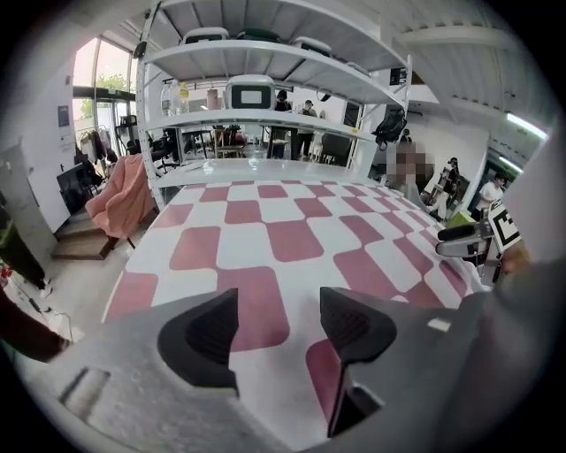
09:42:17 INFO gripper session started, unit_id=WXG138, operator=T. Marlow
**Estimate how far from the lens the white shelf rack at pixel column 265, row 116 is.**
From the lens, the white shelf rack at pixel column 265, row 116 is about 62.8 cm away.

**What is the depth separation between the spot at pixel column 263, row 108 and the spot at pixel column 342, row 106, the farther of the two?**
Compared with the spot at pixel column 263, row 108, the spot at pixel column 342, row 106 is farther from the lens by 197.9 cm.

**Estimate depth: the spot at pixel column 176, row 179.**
The distance from the camera to the spot at pixel column 176, row 179 is 70.5 cm.

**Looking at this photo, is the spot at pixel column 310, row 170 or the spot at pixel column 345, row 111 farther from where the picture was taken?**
Comparing the spot at pixel column 345, row 111 and the spot at pixel column 310, row 170, the more distant object is the spot at pixel column 345, row 111.

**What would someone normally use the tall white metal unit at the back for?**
It is normally used for storing things on its shelves.

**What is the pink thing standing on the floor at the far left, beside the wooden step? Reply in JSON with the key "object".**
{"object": "chair"}

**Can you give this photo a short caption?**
Gripper over a checkered tabletop

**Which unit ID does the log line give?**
WXG138

